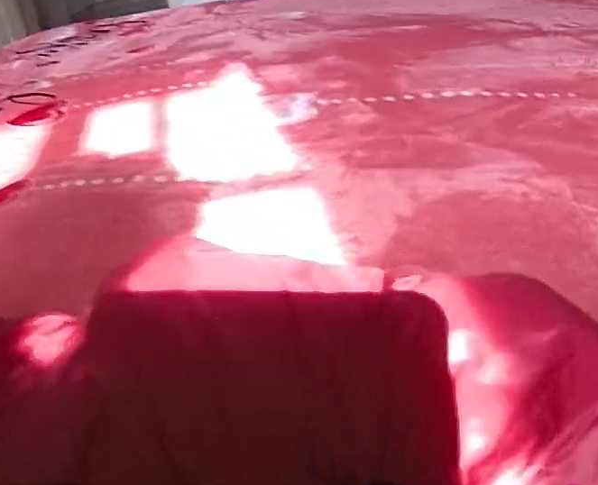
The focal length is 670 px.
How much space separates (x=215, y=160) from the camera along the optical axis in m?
0.51

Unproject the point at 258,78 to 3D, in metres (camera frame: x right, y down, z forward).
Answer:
(-0.037, -0.169, 0.683)

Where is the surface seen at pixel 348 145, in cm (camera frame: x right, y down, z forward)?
(3.7, -7.1, 49.1)

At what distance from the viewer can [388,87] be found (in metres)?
0.60

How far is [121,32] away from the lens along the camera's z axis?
1180 millimetres

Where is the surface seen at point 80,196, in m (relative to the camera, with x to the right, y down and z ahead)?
(-0.159, -0.036, 0.480)

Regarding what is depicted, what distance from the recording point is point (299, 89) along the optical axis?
24.66 inches

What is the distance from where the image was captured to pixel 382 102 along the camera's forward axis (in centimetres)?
56.8

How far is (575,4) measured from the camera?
0.94 metres

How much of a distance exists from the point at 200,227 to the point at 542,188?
0.712 ft

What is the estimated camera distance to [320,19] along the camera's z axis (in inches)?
37.78

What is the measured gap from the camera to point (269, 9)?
3.661 feet

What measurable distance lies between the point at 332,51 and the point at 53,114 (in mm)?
318

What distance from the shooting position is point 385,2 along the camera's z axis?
1041 millimetres
